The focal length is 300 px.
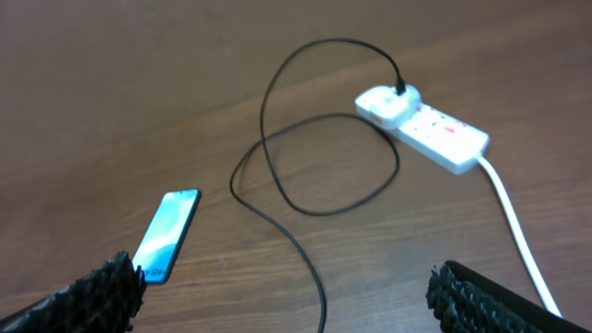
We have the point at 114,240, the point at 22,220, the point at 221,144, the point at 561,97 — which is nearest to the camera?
the point at 561,97

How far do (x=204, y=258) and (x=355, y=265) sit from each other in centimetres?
20.7

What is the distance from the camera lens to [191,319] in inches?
14.17

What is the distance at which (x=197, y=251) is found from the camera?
426 mm

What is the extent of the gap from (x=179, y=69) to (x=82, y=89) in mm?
227

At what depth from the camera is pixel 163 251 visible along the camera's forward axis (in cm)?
43.6

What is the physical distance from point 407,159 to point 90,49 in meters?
0.631

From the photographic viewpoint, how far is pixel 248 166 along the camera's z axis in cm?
51.5

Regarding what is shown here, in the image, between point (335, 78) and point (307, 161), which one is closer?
point (307, 161)

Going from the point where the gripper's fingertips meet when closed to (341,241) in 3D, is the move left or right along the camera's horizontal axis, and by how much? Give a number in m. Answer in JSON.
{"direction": "right", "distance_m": 0.059}

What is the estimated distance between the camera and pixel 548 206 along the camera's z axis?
31.3 cm

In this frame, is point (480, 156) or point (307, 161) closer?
point (480, 156)

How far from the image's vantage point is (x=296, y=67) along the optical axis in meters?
0.626

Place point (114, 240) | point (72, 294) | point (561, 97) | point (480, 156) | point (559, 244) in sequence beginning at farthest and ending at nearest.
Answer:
point (114, 240) → point (561, 97) → point (480, 156) → point (559, 244) → point (72, 294)

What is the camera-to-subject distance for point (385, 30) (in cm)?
57.8

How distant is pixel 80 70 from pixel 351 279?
67.1 centimetres

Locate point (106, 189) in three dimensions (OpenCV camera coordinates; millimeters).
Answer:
(-382, 49, 611)

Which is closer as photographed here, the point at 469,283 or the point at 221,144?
the point at 469,283

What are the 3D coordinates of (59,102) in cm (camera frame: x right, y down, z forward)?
(-52.7, -14.2, 67.0)

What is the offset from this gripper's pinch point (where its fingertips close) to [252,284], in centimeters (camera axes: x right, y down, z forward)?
(-5.0, 11.0, 27.0)

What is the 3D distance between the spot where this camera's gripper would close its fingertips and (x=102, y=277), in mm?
53

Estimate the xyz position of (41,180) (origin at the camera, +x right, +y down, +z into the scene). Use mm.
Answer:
(-625, 39, 737)

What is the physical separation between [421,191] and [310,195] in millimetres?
146

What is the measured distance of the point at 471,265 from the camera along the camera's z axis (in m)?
0.300

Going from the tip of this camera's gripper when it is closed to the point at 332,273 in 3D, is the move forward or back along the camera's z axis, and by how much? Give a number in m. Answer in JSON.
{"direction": "forward", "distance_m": 0.247}

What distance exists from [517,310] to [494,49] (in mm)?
581

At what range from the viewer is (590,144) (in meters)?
0.344
